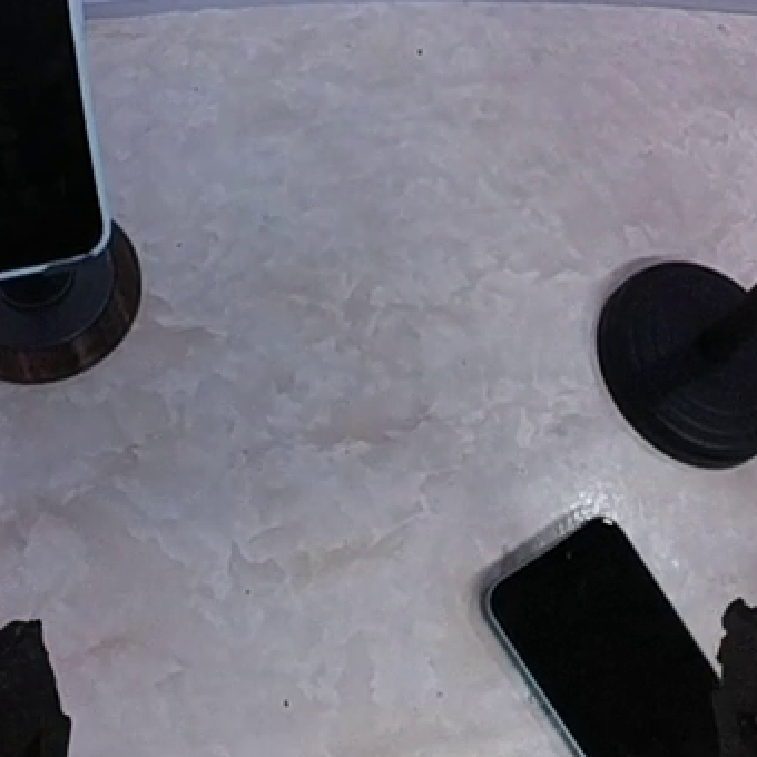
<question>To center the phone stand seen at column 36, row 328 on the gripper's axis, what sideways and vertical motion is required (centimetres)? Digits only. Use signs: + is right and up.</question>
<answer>-14.3, -6.7</answer>
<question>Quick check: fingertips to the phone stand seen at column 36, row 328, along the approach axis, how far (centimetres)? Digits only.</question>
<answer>20.6</answer>
